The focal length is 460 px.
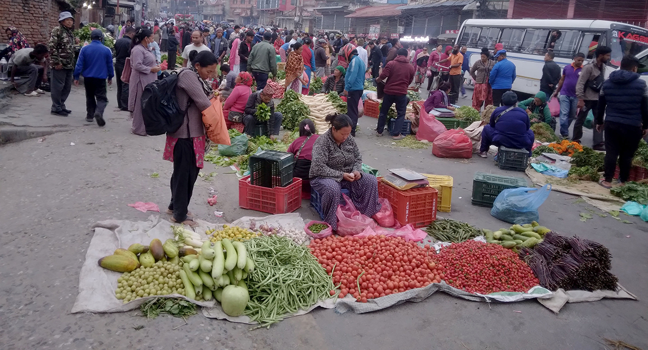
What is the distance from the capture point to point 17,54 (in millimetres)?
10156

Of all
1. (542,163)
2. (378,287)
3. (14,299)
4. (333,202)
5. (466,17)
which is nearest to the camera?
(14,299)

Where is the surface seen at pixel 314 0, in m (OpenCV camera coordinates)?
(-1.31, -23.16, 60.88)

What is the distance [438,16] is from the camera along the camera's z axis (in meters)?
34.9

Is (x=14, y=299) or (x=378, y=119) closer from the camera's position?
(x=14, y=299)

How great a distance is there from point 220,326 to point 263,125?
5829 millimetres

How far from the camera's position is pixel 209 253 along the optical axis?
369 centimetres

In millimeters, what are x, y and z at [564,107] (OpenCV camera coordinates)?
(5639, -1580, 10758)

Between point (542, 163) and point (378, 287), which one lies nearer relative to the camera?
point (378, 287)

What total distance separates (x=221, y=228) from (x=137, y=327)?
1.90 meters

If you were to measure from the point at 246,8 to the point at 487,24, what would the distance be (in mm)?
66027

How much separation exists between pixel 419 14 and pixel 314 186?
34618 millimetres

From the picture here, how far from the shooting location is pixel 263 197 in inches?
223

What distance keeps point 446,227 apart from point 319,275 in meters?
2.06

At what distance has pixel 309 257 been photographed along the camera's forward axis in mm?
4355

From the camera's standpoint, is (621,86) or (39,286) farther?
(621,86)

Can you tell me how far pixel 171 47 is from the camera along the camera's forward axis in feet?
52.5

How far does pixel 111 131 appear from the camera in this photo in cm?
840

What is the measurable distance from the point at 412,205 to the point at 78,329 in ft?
12.1

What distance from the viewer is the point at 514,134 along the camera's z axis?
8.31m

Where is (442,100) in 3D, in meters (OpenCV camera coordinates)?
(2.92, -1.84, 11.30)

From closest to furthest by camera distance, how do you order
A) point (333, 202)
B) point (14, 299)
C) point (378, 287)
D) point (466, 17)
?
point (14, 299)
point (378, 287)
point (333, 202)
point (466, 17)

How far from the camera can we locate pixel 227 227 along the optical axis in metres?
4.96
